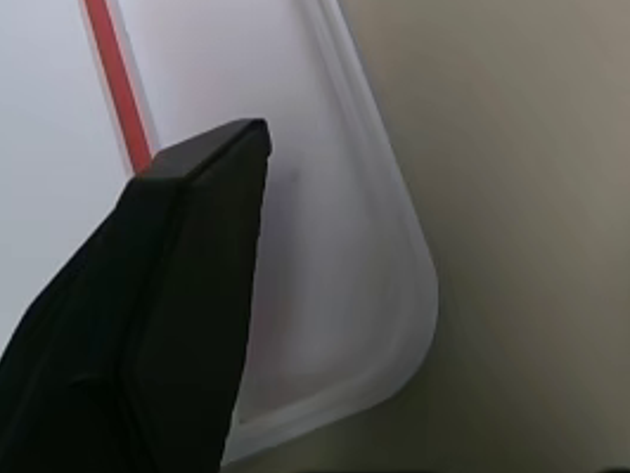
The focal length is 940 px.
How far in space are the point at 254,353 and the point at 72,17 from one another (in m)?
0.07

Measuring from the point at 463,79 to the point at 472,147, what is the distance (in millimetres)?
12

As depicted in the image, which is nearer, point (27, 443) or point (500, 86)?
point (27, 443)

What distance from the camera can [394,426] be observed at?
14.8 cm

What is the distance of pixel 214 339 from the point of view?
0.344ft

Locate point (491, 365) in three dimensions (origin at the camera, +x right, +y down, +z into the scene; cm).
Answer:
(2.7, 2.0, 14.5)

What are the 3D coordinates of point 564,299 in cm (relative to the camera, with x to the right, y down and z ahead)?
(3.9, 1.0, 14.3)

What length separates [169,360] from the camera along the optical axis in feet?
0.30

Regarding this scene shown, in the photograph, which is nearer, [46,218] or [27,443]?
[27,443]

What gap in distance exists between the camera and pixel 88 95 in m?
0.17

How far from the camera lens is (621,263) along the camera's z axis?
0.14m

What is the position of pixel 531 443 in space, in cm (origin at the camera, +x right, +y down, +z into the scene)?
(3.3, 3.1, 14.2)

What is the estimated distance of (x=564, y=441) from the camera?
5.56 inches

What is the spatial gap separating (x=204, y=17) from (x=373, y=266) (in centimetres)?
5.3

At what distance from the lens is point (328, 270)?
15.1 cm

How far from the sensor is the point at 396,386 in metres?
0.15

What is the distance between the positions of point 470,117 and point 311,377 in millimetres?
48

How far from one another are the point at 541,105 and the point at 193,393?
7.8cm

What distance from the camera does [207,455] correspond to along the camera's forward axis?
10.2 centimetres

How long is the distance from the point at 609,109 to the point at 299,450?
0.237ft
